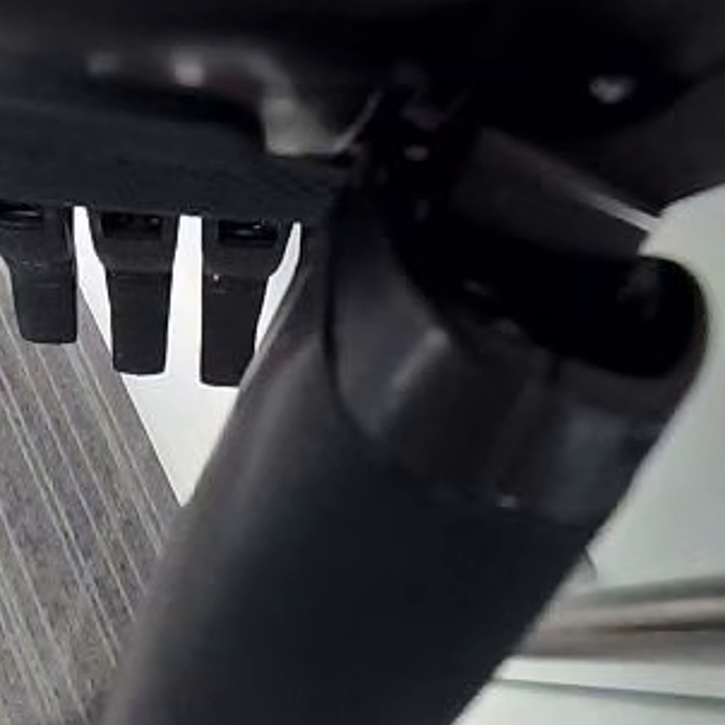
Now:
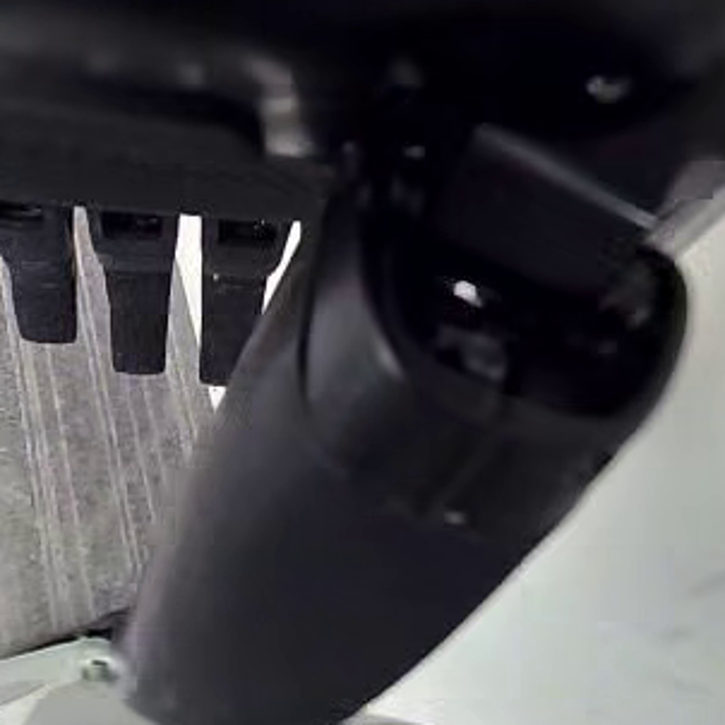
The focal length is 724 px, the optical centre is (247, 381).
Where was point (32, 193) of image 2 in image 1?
on the gripper
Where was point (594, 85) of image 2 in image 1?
on the gripper
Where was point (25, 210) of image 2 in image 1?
on the gripper
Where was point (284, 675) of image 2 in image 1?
on the gripper
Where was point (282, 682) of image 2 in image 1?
on the gripper
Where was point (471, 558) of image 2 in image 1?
on the gripper
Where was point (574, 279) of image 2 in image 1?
on the gripper
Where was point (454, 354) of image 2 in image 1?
on the gripper
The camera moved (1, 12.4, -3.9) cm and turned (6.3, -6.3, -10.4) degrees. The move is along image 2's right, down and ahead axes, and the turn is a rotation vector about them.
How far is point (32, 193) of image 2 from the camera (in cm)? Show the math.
Same point in image 1: it moves with the camera, so can't triangulate
Depth ≈ 7.5 cm
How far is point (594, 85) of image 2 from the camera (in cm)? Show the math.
Same point in image 1: it moves with the camera, so can't triangulate
Depth ≈ 5.1 cm
